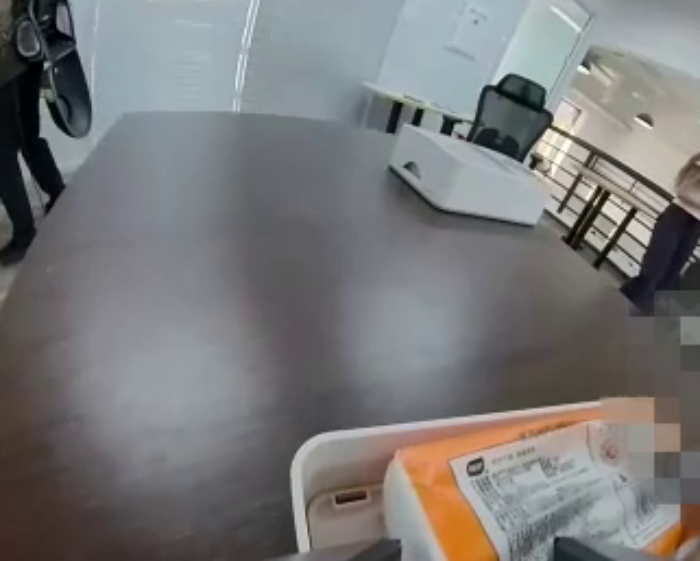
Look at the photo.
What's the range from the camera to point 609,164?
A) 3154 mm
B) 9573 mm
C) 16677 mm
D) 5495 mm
A
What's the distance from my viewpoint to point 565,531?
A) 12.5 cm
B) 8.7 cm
B
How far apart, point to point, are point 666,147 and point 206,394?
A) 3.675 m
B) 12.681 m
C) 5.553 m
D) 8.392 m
C
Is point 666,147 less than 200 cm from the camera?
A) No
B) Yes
A
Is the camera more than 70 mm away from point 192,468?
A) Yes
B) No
A
